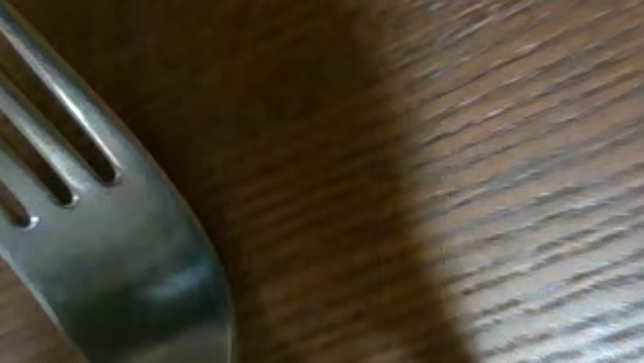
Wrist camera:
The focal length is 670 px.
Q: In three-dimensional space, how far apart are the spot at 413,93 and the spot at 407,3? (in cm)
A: 1.1 cm
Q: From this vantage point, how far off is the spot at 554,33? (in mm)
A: 89 mm
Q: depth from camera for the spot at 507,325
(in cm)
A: 9.8 cm
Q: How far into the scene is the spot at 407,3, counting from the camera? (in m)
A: 0.087 m
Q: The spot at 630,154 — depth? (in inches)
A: 3.7 in
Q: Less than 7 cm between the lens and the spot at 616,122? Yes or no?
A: No
